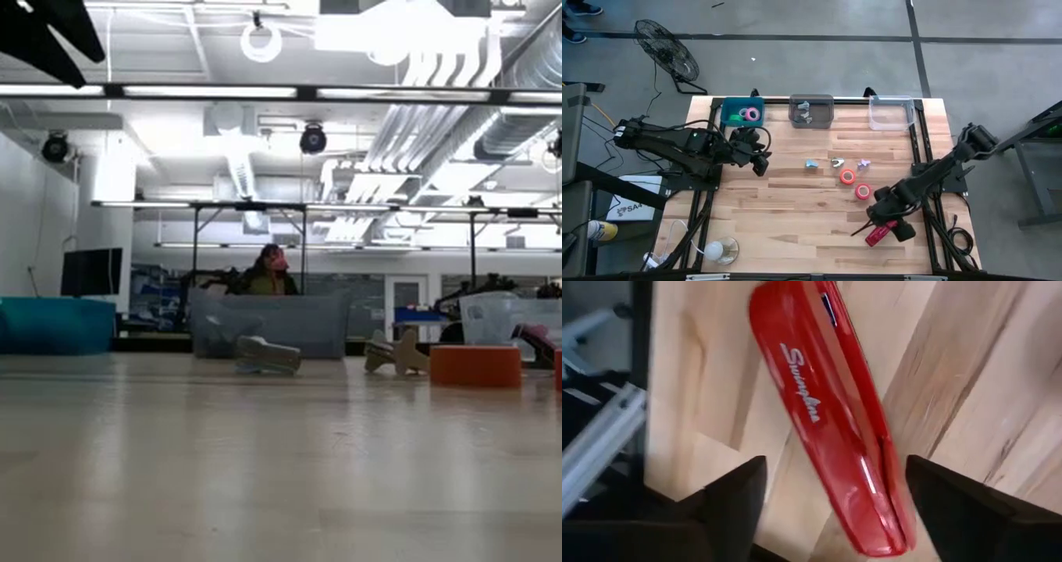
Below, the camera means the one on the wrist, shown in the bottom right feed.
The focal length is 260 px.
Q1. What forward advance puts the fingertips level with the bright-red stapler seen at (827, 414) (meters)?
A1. 0.007

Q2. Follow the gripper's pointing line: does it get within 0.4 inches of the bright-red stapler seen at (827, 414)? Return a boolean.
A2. false

